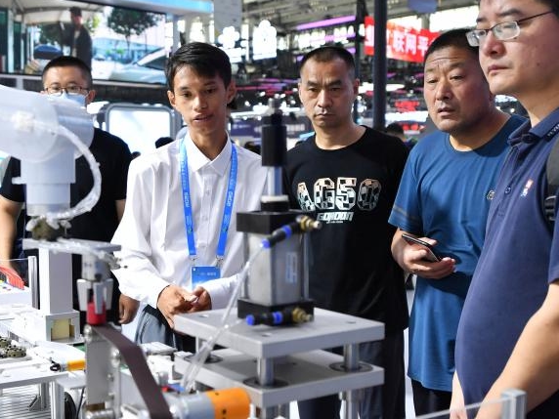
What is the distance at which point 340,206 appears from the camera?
2.20m

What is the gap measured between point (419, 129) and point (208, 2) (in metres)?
7.30

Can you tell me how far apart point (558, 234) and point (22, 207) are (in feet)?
6.97

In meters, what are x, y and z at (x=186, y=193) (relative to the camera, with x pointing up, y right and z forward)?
(0.04, -0.25, 1.93)

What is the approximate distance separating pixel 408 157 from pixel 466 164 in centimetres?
23

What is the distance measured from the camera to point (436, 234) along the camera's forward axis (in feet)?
6.58

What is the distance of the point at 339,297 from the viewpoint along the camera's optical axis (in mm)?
2170

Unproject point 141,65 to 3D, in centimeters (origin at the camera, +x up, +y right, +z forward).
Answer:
(194, -187, 984)

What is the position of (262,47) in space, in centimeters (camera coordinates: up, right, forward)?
(303, -34, 1390)

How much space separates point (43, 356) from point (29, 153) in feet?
2.07

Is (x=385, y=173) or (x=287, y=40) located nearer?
(x=385, y=173)

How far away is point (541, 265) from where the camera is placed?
1.19 metres

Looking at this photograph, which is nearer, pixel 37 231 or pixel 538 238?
pixel 37 231

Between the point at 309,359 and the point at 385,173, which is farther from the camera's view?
the point at 385,173

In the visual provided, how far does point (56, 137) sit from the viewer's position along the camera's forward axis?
93cm

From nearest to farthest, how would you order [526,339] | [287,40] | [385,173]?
[526,339], [385,173], [287,40]

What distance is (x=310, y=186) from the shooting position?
7.34 ft

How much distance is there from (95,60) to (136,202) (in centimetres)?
797

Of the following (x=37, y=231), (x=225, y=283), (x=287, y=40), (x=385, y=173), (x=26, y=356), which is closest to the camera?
(x=37, y=231)

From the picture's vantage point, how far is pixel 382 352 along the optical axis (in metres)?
2.13

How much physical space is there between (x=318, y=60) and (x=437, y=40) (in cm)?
37

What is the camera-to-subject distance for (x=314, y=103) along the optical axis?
7.40 ft

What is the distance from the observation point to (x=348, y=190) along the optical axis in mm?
2199
